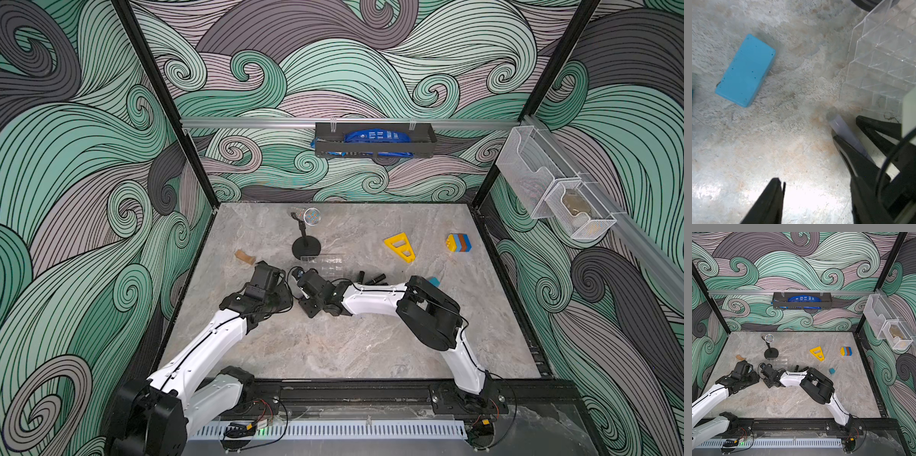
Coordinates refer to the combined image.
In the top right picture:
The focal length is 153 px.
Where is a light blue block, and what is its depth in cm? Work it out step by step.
Location: (746, 70)
Endpoints: (730, 100), (764, 43)
Span in the image = √((764 − 730)² + (100 − 43)²) = 66 px
Physical span ≈ 5.7 cm
Depth = focal length × physical span / span in the image = 153 × 5.7 / 66 = 13.2 cm
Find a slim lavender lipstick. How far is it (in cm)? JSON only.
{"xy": [842, 127], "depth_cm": 18.8}
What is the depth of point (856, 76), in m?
0.20
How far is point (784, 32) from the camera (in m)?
0.17
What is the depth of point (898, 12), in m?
0.23
